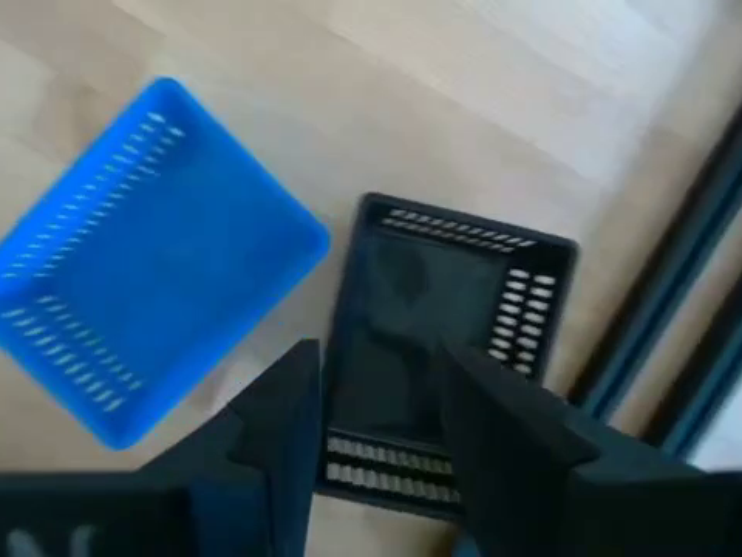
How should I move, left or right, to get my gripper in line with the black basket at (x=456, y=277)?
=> right
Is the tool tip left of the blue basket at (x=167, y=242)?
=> No.
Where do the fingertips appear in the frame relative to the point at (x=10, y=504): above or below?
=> Above.
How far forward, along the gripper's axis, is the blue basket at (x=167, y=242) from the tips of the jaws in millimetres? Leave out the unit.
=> 185
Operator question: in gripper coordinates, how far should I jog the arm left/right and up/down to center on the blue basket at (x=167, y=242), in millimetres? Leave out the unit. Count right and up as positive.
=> (-105, -26)
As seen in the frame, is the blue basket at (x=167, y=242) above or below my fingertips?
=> Above.
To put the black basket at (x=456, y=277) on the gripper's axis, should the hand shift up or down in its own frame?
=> down
